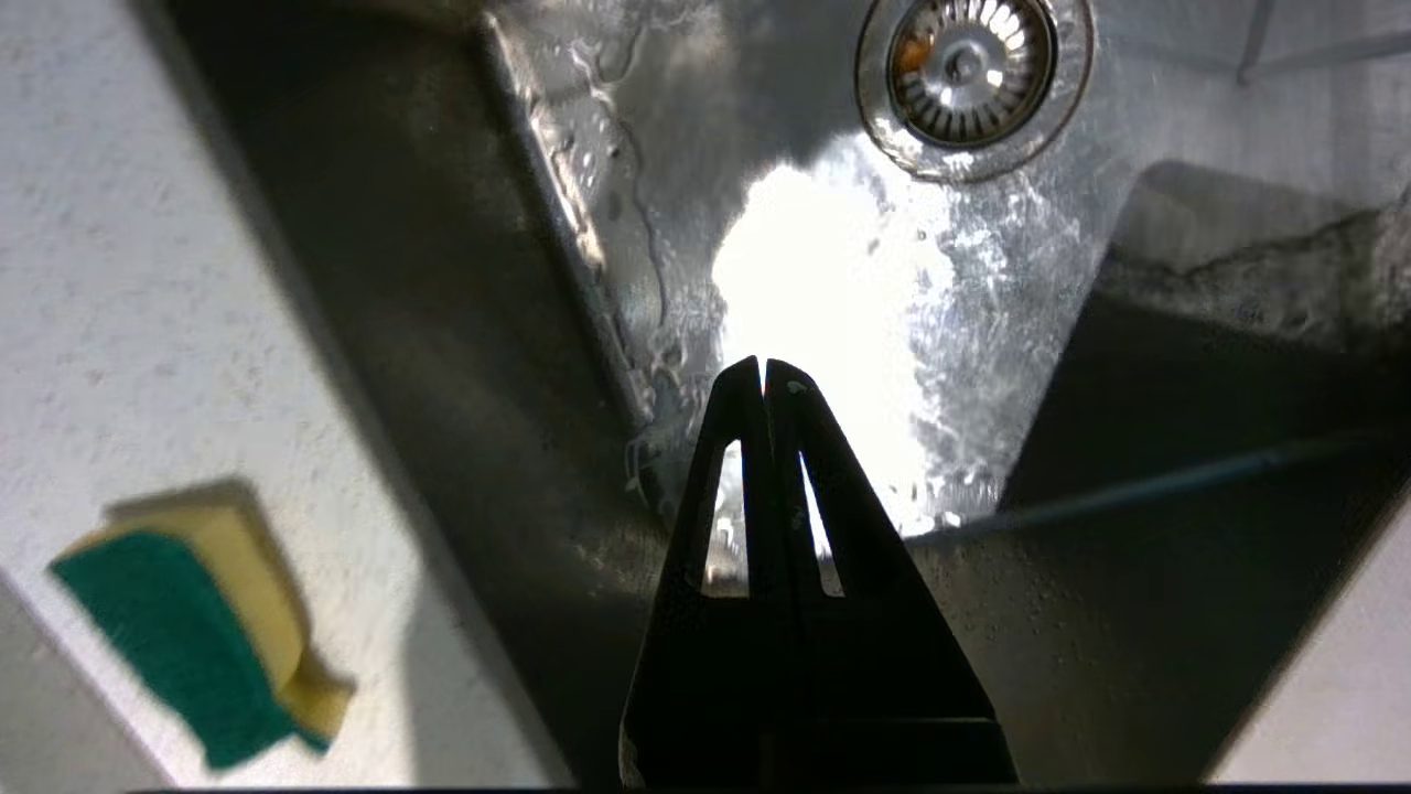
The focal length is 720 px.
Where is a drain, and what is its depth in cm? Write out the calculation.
Position in the image: (972, 64)
Edges: (858, 90), (1080, 90)
Size in pixels = 1080 - 858 = 222 px
Actual size ≈ 11.6 cm
Distance = focal length * actual size / size in pixels = 720 * 11.6 / 222 = 37.6 cm
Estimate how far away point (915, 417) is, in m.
0.45
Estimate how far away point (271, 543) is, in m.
0.23
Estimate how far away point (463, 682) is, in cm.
25.1
